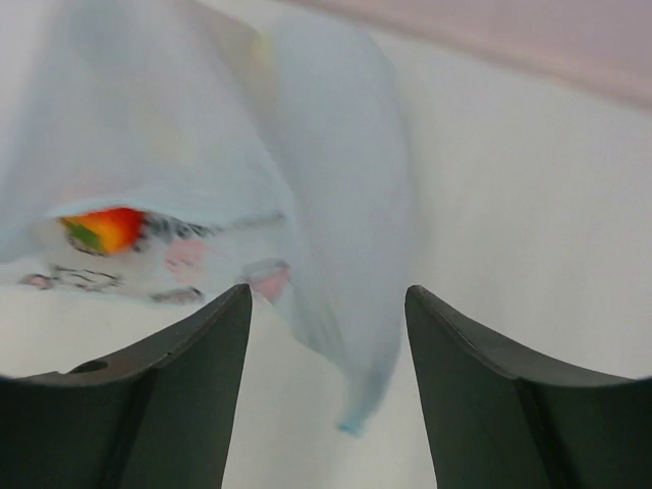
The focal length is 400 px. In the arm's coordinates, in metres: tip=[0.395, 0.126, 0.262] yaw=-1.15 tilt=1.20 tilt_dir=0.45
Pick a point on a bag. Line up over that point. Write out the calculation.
Bag: pixel (281, 196)
Going straight down, the gripper lands at: (346, 341)
Error right in the picture ≈ -0.068 m
Error up in the picture ≈ 0.157 m
Picture right, in the arm's axes = (cos(yaw), sin(yaw)) = (cos(-1.15), sin(-1.15)) = (0.408, -0.913)
Picture up, in the arm's axes = (-sin(yaw), cos(yaw)) = (0.913, 0.408)
Move = error right × picture right + error up × picture up = -0.068 × (0.408, -0.913) + 0.157 × (0.913, 0.408) = (0.116, 0.126) m
New position = tip + move = (0.395, 0.126) + (0.116, 0.126) = (0.511, 0.252) m
Length of the move = √(0.116² + 0.126²) = 0.171 m
Already lined up (within 0.02 m)? 0.171 ≥ 0.02, so no
